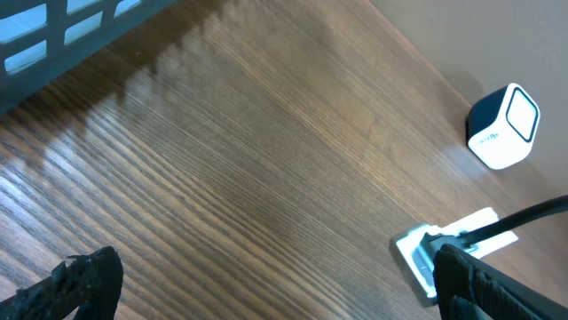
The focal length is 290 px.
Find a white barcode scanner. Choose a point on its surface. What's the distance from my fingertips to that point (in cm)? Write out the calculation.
Where the fingertips would meet: pixel (281, 262), depth ≈ 9.5 cm
White barcode scanner: pixel (503, 116), depth ≈ 45.9 cm
Forward = object depth - fingertip depth = 45.9 - 9.5 = 36.4 cm
Right of the fingertips ≈ 35.3 cm
Down from the fingertips ≈ -10.4 cm
Straight-line distance = √(forward² + right² + down²) = √(36.4² + 35.3² + (-10.4)²) = 51.8 cm
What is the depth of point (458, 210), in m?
0.39
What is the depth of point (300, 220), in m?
0.24
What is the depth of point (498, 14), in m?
0.48
